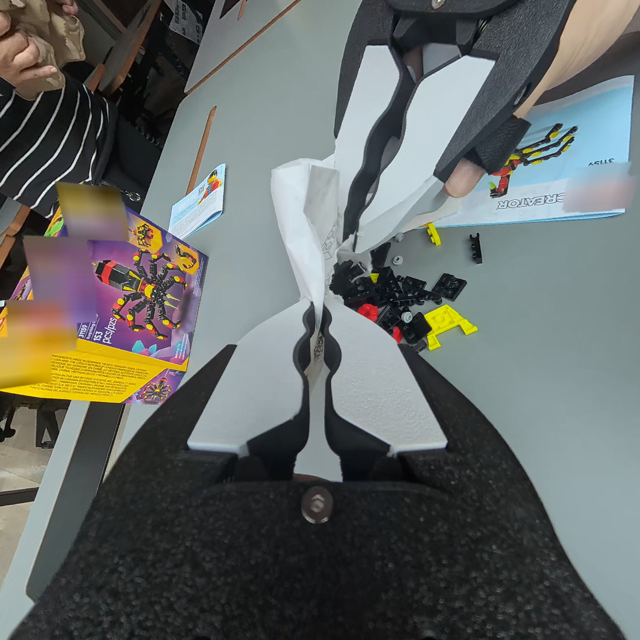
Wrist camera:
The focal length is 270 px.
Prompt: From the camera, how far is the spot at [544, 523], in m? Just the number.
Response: 0.051

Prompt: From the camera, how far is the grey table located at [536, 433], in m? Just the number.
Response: 0.142

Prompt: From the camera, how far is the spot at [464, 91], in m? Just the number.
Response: 0.108

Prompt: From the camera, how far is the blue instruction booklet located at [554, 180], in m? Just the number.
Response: 0.179

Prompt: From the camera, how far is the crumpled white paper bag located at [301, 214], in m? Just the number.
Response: 0.113

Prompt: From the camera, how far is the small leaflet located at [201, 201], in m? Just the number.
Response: 0.420

